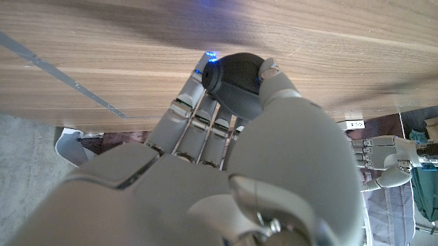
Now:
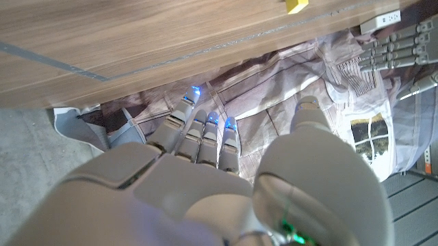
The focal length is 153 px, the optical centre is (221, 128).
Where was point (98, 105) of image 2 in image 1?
[102, 134]
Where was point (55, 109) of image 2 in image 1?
[65, 129]
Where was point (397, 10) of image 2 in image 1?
[361, 120]
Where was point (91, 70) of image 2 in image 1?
[120, 109]
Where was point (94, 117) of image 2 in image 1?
[92, 143]
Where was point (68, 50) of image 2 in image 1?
[116, 96]
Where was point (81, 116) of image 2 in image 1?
[81, 139]
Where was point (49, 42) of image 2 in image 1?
[108, 90]
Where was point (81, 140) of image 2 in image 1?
[72, 162]
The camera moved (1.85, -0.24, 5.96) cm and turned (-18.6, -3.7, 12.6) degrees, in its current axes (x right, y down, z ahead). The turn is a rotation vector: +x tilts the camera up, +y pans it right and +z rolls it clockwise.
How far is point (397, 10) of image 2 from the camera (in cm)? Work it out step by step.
In image 1: (361, 120)
Lens distortion: small, but non-square pixels can throw off triangulation
Estimated depth ≈ 69.4 cm
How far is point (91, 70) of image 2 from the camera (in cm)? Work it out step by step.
In image 1: (120, 109)
Lens distortion: small
With the camera's turn undone = (120, 109) rotated by (18.6, 3.7, -12.6) degrees = (120, 80)
Shift in x = 120 - 91 = 29 px
Pixels from centre = 120 - 221 = -101 px
Depth = (focal length * move right - pixels from centre * move ahead) / shift = (153 * 1.85 - (-101) * 5.96) / 29 = (283.05 - (-601.96)) / 29 = 885.01 / 29 = 30.5 cm
